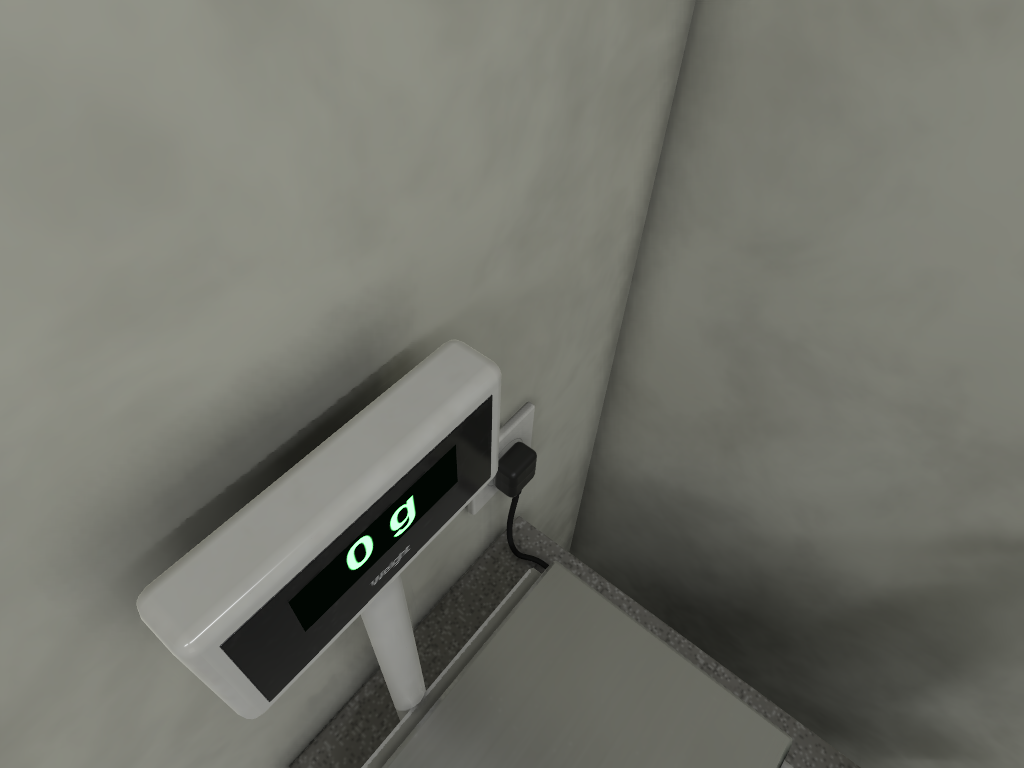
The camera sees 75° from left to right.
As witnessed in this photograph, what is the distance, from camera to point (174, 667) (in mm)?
367

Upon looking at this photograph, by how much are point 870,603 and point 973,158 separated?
48.1 centimetres

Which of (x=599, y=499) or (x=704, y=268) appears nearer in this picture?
(x=704, y=268)

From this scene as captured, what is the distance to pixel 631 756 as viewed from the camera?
49.9 centimetres

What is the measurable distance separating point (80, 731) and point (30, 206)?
273 millimetres

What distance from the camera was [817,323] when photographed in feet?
1.776

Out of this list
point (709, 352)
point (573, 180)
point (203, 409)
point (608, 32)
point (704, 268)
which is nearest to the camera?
point (203, 409)

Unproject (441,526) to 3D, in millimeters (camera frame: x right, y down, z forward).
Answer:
(-38, 77, 362)

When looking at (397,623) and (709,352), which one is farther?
(709,352)

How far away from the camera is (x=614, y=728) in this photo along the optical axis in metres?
0.511

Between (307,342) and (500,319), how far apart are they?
17.5 centimetres

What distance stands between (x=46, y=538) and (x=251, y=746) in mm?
324

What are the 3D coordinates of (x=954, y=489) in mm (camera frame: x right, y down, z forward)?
(364, 87, 552)

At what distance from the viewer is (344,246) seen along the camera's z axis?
0.994ft

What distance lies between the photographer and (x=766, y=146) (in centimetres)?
48.1

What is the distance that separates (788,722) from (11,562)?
2.040 feet

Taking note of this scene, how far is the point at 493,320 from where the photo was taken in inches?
18.00

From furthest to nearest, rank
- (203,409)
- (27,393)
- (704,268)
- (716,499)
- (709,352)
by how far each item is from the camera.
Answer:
1. (716,499)
2. (709,352)
3. (704,268)
4. (203,409)
5. (27,393)

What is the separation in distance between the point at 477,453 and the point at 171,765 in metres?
0.290

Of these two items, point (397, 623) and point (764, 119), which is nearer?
point (397, 623)

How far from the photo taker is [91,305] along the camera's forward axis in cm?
22.1

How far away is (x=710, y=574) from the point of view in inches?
34.08

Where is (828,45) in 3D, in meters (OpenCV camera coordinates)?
(0.197, -0.210, 0.417)
